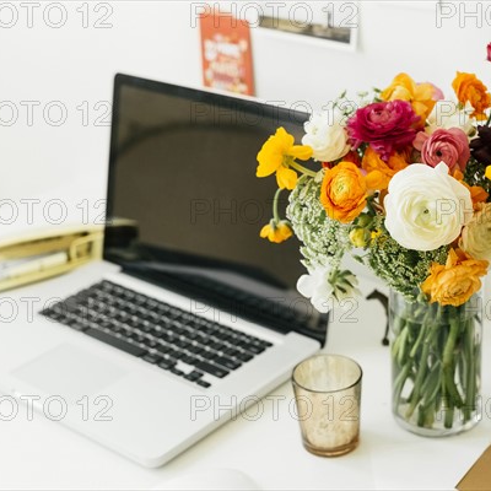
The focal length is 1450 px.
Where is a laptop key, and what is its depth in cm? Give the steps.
Location: (115, 341)
Endpoints: (86, 330), (144, 352)
Size in the image = √((144 − 86)² + (352 − 330)²) = 62 px
Actual size ≈ 6.3 cm
Distance from the camera = focal length × actual size / size in the image = 1450 × 6.3 / 62 = 147.3 cm
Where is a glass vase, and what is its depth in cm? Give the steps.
Location: (436, 365)
Endpoints: (432, 303), (440, 436)
Size in the image = √((440 − 432)² + (436 − 303)²) = 133 px
Actual size ≈ 12.3 cm
Distance from the camera = focal length × actual size / size in the image = 1450 × 12.3 / 133 = 134.1 cm
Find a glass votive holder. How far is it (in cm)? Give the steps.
Location: (328, 403)
Endpoints: (325, 355), (332, 456)
Size in the image = √((332 − 325)² + (456 − 355)²) = 101 px
Actual size ≈ 9.2 cm
Distance from the camera = focal length × actual size / size in the image = 1450 × 9.2 / 101 = 132.1 cm
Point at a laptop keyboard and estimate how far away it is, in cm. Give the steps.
Location: (156, 333)
Endpoints: (46, 308), (249, 360)
Size in the image = √((249 − 46)² + (360 − 308)²) = 210 px
Actual size ≈ 21.7 cm
Distance from the camera = focal length × actual size / size in the image = 1450 × 21.7 / 210 = 149.8 cm
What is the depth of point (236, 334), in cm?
148.5
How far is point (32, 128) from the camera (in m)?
2.10
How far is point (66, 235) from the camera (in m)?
1.63
